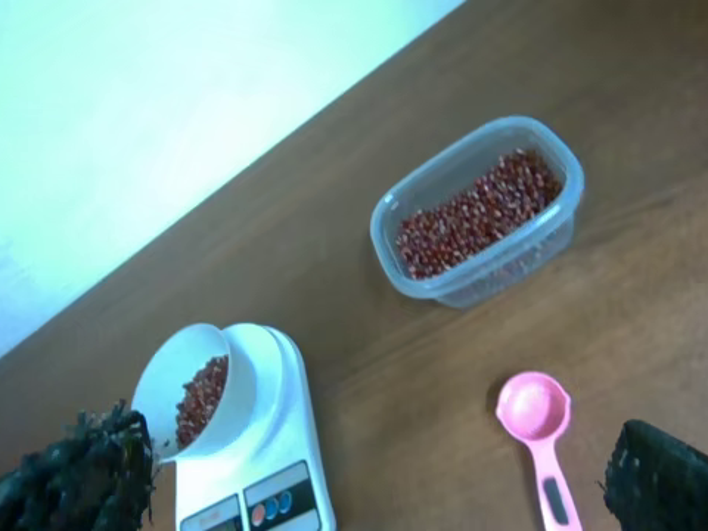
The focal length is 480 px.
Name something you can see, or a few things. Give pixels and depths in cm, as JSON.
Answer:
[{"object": "scale", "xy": [251, 457], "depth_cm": 41.5}, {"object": "spoon", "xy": [539, 428], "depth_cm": 30.7}, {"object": "tub", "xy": [480, 207], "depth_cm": 39.2}]

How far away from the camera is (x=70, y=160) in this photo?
652 millimetres

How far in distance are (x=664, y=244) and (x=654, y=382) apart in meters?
0.10

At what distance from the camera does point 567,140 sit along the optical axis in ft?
1.39

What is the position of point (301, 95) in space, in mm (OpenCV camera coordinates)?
(-71, -234, 663)

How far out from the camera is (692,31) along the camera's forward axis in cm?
40.4

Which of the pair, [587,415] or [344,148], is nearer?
[587,415]

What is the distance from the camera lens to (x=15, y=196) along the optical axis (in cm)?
66.9

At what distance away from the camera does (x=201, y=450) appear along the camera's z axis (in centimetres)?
39.2

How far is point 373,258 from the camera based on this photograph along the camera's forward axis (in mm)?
487

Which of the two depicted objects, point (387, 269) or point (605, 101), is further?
point (605, 101)

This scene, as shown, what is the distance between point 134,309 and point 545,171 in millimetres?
583

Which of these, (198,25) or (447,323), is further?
(198,25)

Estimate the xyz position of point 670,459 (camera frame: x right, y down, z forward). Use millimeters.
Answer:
(52, 32, 75)

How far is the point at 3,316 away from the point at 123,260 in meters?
0.22

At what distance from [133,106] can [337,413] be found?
1.536 ft

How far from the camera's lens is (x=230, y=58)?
1.991 ft

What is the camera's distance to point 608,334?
1.068 feet
